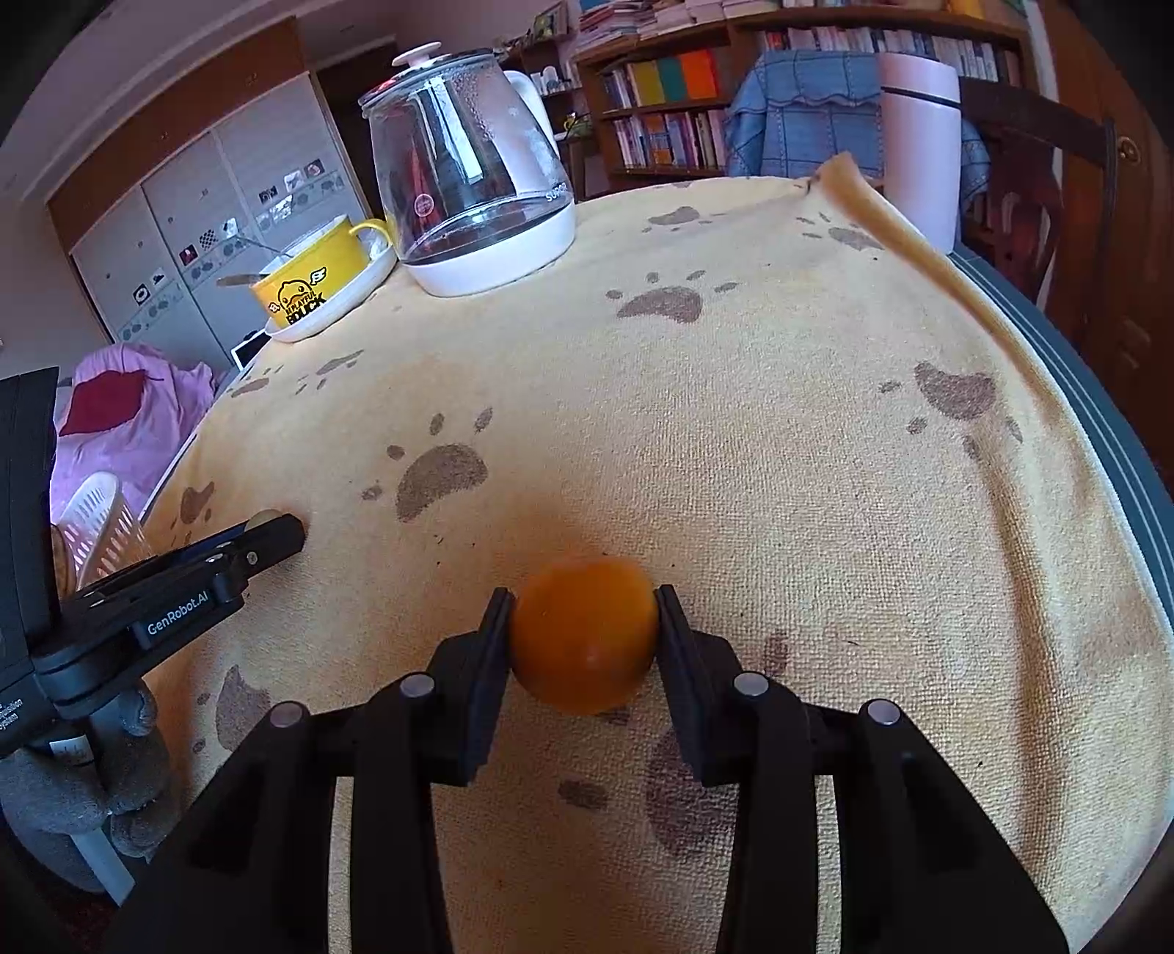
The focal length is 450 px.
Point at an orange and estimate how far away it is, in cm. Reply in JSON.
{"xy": [585, 617], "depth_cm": 9.8}
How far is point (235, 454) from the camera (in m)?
0.266
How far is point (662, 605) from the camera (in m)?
0.107
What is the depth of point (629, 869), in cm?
8.1
